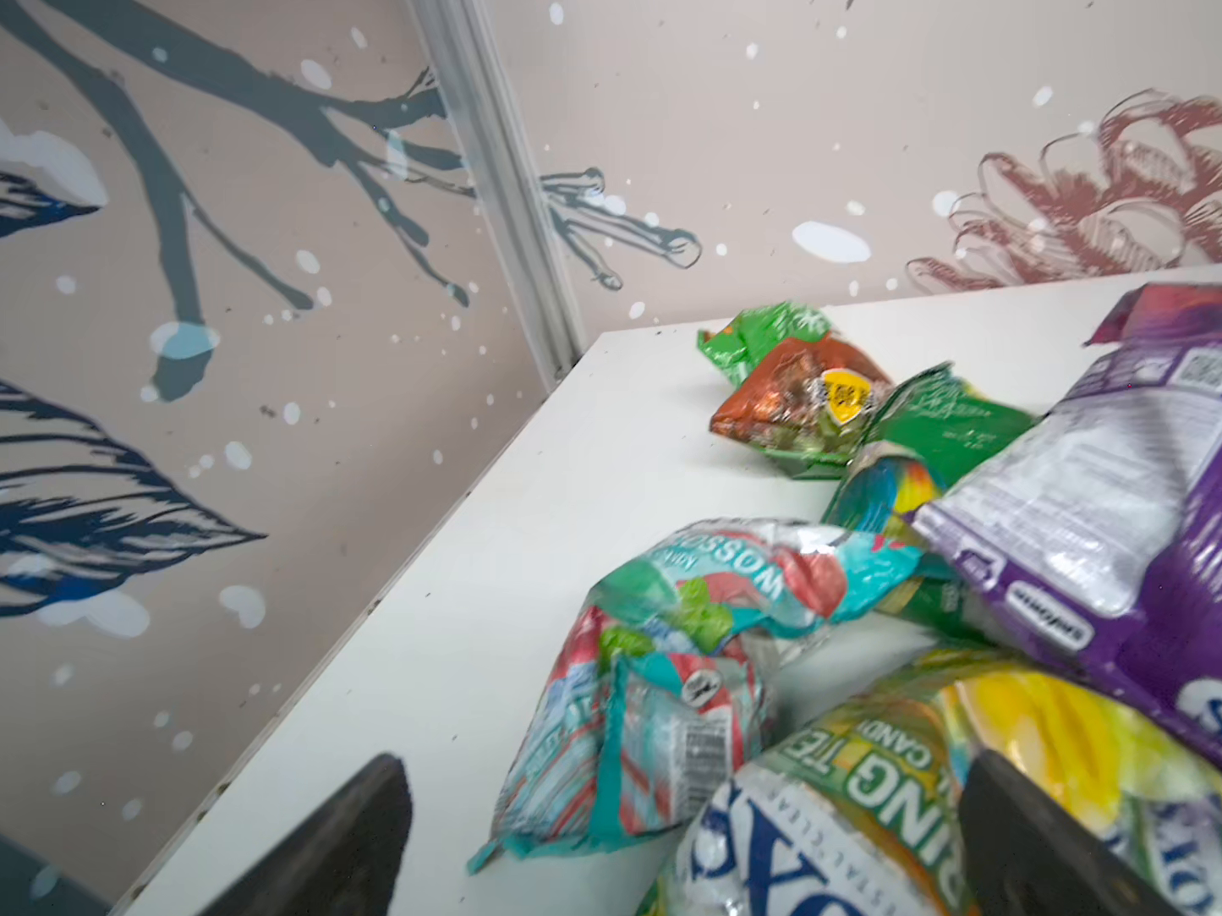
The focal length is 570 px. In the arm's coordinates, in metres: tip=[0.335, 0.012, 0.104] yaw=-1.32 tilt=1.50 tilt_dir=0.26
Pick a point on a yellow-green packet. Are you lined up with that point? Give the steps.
Yellow-green packet: pixel (838, 801)
Where the gripper would land if lowered vertically: (720, 900)
Offset right in the picture ≈ 0.027 m
Offset up in the picture ≈ 0.008 m
Picture right, in the arm's axes = (cos(yaw), sin(yaw)) = (cos(-1.32), sin(-1.32)) = (0.248, -0.969)
Picture up, in the arm's axes = (-sin(yaw), cos(yaw)) = (0.969, 0.248)
Move = offset right * picture right + offset up * picture up = 0.027 * (0.248, -0.969) + 0.008 * (0.969, 0.248) = (0.014, -0.024) m
Goal = tip + move = (0.335, 0.012) + (0.014, -0.024) = (0.349, -0.012) m
Distance to move = sqrt(0.014^2 + (-0.024)^2) = 0.028 m
Lined up (within 0.02 m)? 0.028 >= 0.02, so no
